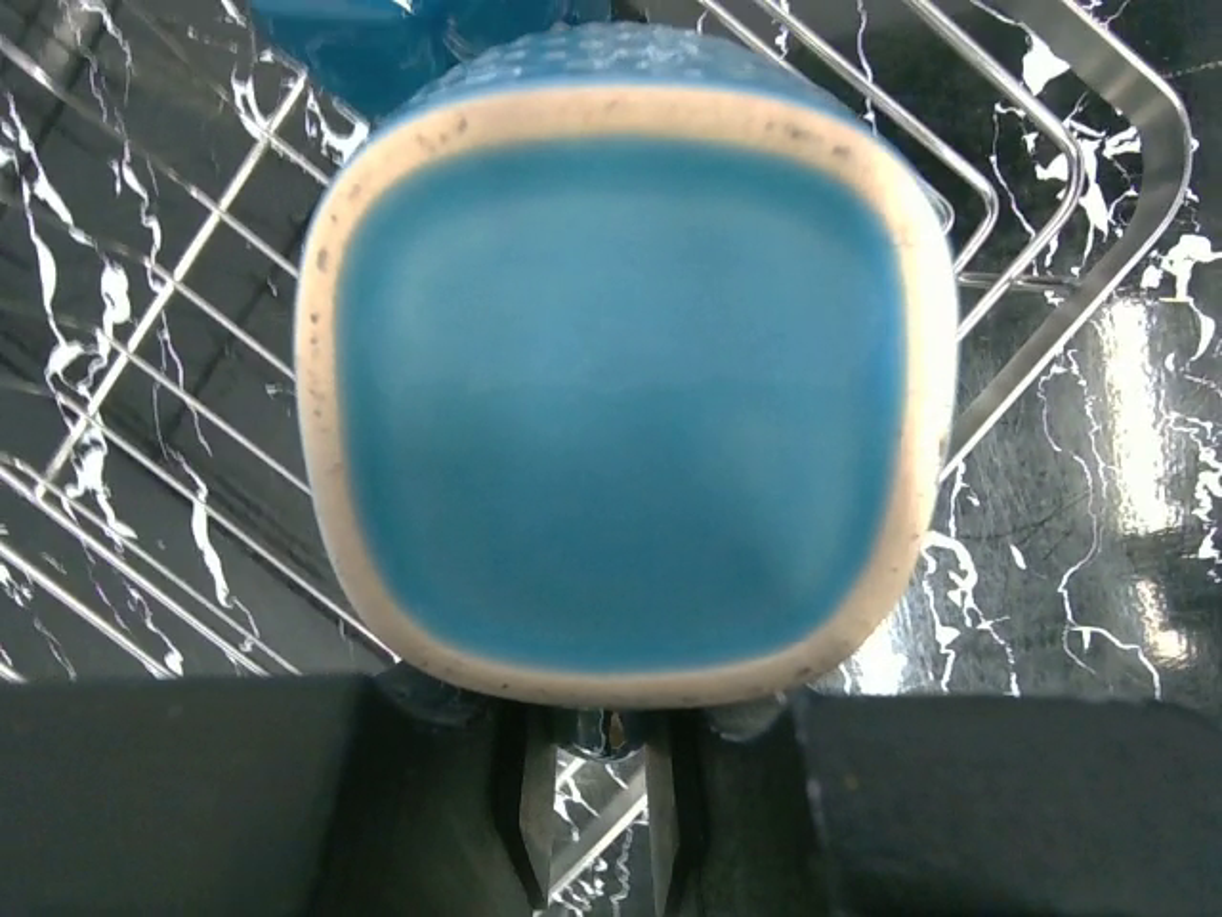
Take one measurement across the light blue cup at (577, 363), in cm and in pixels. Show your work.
Actual size ~ 5.6 cm
Edge pixels: (297, 354), (953, 377)
Apparent size = sqrt((953 - 297)**2 + (377 - 354)**2) = 656 px
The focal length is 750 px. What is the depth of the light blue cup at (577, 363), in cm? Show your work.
Distance = focal length * actual size / apparent size = 750 * 5.6 / 656 = 6.4 cm
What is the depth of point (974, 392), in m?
0.27
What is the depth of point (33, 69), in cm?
27.3
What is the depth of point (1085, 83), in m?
0.25
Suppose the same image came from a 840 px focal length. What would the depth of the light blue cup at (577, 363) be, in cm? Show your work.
Distance = focal length * actual size / apparent size = 840 * 5.6 / 656 = 7.2 cm
